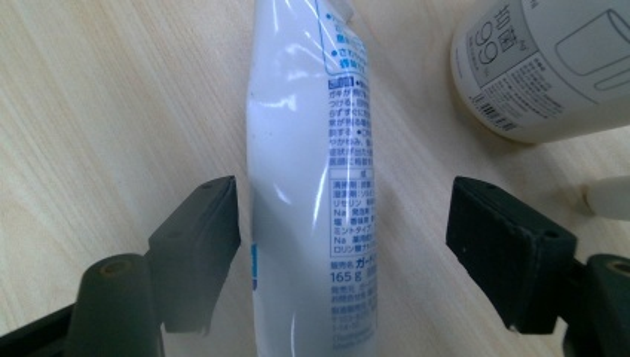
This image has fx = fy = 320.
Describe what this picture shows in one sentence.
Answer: A white tube with blue Japanese text lies on a pale wooden surface between two black gripper fingers, with part of a white cylindrical container at the upper right.
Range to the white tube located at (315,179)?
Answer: approximately 89 mm
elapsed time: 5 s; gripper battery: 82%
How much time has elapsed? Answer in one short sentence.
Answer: The elapsed time is 5 s.
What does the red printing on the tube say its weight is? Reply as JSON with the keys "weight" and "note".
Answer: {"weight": "165 g", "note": "The printing on the tube is blue, not red."}
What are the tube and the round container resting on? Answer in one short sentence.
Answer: They are resting on a light wood-grain surface.
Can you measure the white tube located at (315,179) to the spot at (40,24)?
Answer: approximately 133 mm
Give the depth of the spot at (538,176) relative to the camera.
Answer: approximately 139 mm
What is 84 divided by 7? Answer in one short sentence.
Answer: 84 divided by 7 is 12.
